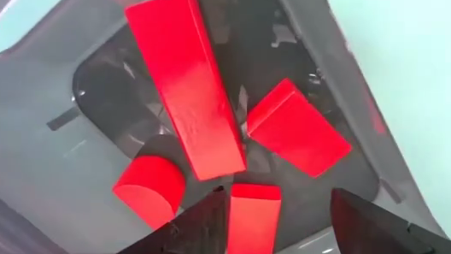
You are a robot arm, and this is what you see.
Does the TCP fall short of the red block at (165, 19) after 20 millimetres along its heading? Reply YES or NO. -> YES.
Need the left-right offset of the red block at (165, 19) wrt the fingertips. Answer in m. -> Left by 0.050 metres.
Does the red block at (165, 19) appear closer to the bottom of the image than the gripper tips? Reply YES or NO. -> NO.
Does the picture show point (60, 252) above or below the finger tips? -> Below.
